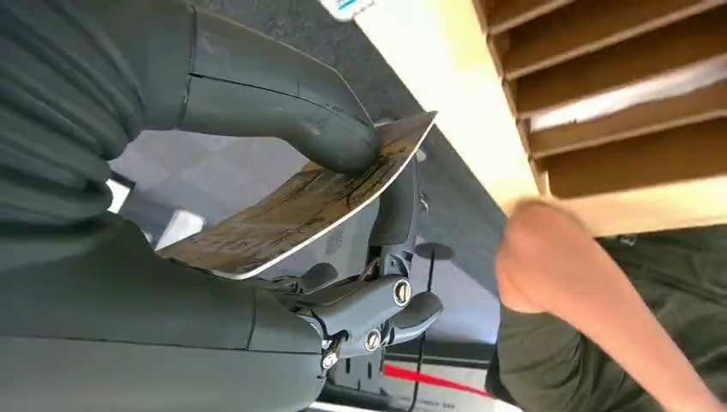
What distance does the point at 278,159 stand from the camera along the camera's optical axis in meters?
1.84

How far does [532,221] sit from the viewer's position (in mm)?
479

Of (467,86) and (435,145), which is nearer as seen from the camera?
(467,86)

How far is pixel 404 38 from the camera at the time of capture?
0.998 feet

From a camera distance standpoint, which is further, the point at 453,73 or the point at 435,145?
the point at 435,145

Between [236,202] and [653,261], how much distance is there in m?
2.15

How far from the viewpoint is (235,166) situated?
1946mm

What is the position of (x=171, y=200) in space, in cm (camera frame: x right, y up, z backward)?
(-127.4, 5.4, -244.6)

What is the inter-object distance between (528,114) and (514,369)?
1.567 ft

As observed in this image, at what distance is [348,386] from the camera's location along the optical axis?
1083mm

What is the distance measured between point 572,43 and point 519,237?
1.101 feet

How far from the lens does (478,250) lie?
2.40m

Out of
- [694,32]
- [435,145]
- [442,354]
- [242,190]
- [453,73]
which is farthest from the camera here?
[442,354]

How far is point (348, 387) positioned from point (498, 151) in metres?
0.91

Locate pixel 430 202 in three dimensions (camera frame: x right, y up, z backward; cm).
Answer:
(35.3, 3.4, -197.1)

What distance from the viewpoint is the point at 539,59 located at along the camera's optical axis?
0.20 meters

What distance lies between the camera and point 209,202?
7.843ft

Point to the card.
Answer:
(309, 207)
